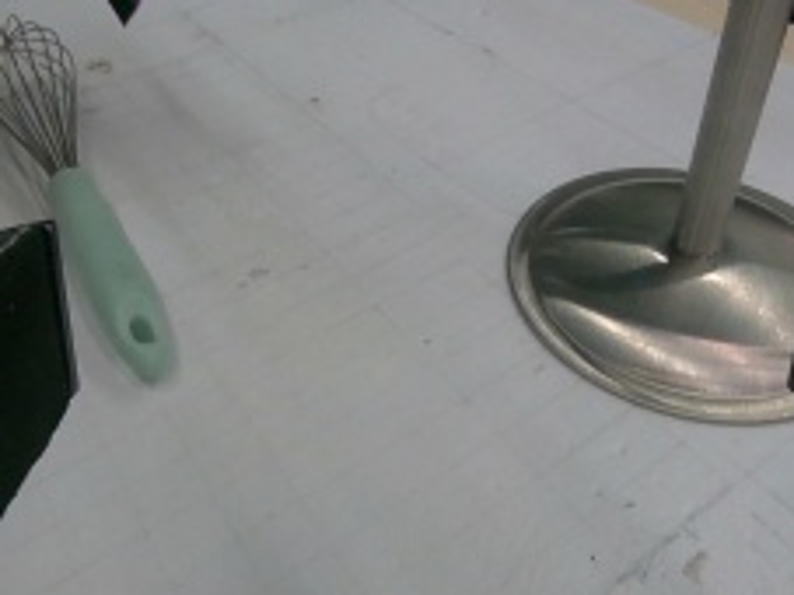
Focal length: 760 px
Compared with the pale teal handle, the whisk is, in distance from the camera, farther.
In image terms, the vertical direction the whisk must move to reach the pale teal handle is down.
